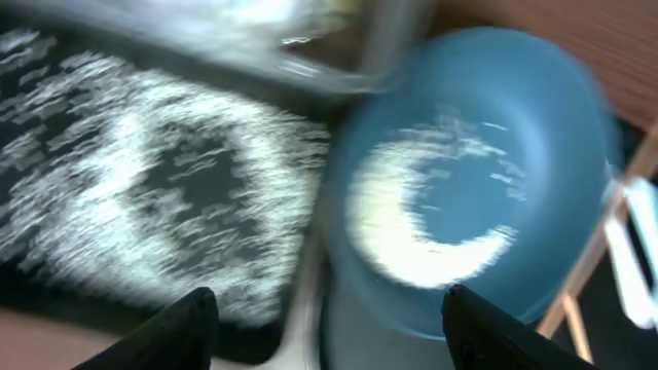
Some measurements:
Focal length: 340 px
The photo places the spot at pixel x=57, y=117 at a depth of 9.4 in.
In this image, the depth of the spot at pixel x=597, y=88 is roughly 11.2 in.
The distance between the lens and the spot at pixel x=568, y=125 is 9.5 in.
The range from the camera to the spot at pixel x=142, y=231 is 9.7 in.
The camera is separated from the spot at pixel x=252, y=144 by 10.0 in.
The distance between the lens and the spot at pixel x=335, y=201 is 9.0 in.
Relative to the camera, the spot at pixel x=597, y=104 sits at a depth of 8.8 in.
